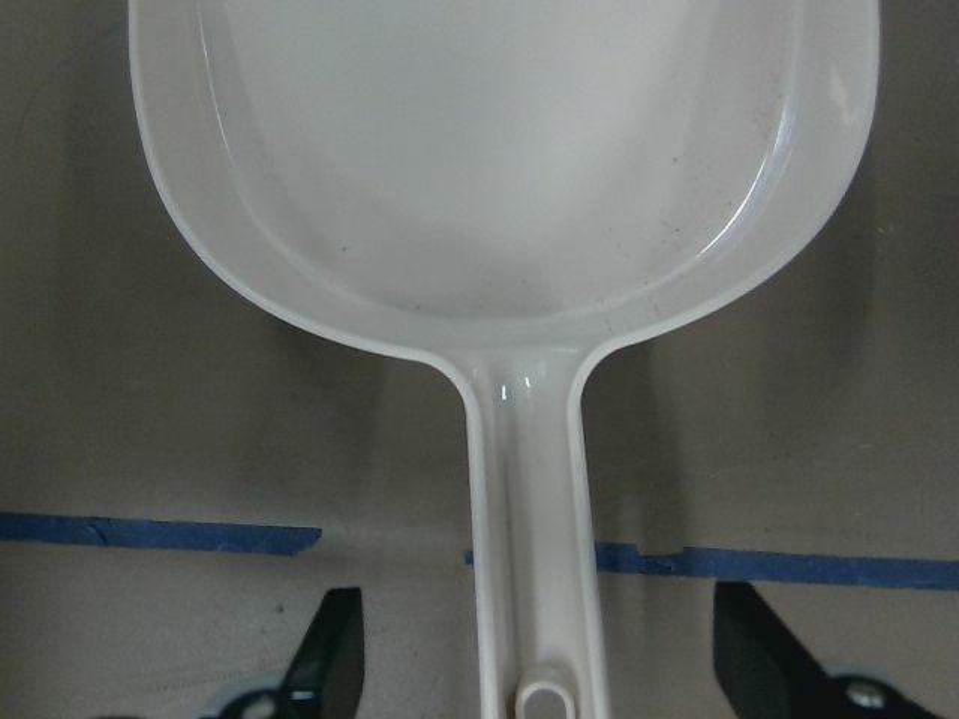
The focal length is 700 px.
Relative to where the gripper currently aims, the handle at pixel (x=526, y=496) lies 0.1 centimeters to the left and 2.2 centimeters up.
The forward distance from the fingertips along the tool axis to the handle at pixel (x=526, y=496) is 1.5 centimeters.
